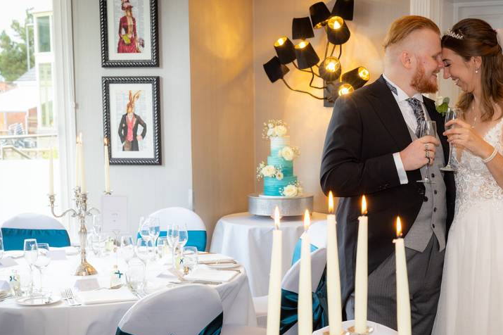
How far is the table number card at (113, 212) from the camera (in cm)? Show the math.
Edge pixels: (115, 193), (115, 235)
True span ≈ 20.0 cm
Apparent span = 235 - 193 = 42 px
Focal length ≈ 700 px
Depth = focal length · true span / apparent span = 700 · 20.0 / 42 = 333.3 cm
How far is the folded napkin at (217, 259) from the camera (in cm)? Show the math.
Edge pixels: (197, 262), (236, 261)
True span ≈ 20.5 cm
Apparent span = √((236 - 197)² + (262 - 261)²) = 39 px
Depth = focal length · true span / apparent span = 700 · 20.5 / 39 = 367.9 cm
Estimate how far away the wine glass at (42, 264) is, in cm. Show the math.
Edge pixels: (44, 243), (39, 291)
True span ≈ 20.5 cm
Apparent span = √((44 - 39)² + (291 - 243)²) = 48 px
Depth = focal length · true span / apparent span = 700 · 20.5 / 48 = 299.0 cm
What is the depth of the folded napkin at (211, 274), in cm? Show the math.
Edge pixels: (185, 275), (233, 278)
True span ≈ 22.5 cm
Apparent span = √((233 - 185)² + (278 - 275)²) = 48 px
Depth = focal length · true span / apparent span = 700 · 22.5 / 48 = 328.1 cm
